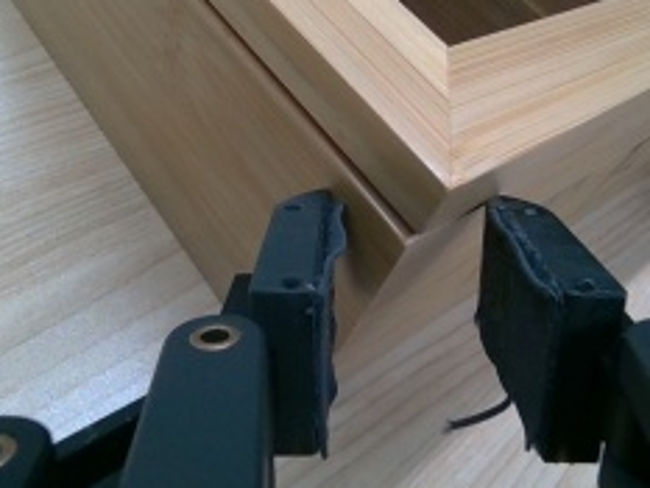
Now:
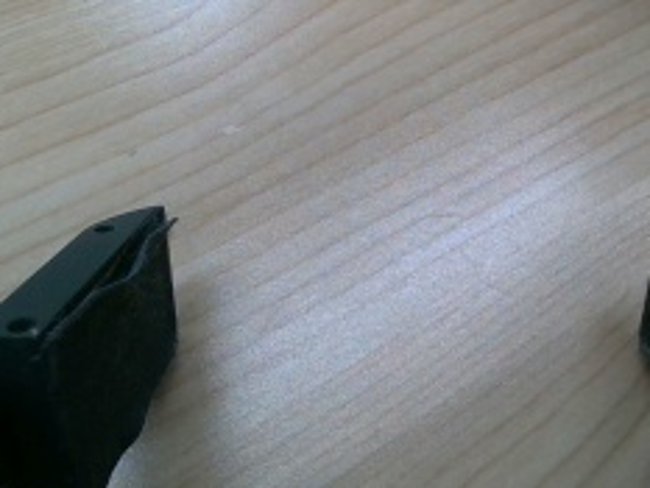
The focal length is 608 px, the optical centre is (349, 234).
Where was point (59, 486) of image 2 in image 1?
on the gripper
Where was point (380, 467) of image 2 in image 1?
out of view
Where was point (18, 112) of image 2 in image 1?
out of view
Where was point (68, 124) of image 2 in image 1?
out of view
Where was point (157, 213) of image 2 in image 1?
on the gripper
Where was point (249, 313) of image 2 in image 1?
out of view
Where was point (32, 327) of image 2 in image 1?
on the gripper
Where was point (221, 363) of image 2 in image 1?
out of view
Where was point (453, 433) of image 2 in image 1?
out of view
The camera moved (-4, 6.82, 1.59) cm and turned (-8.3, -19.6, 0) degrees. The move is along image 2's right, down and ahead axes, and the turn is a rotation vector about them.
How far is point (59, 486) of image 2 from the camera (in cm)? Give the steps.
In image 1: it moves with the camera, so can't triangulate
Depth ~ 6.4 cm
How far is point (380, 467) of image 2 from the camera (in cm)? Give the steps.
In image 1: out of view, so can't triangulate
Depth ~ 9.6 cm
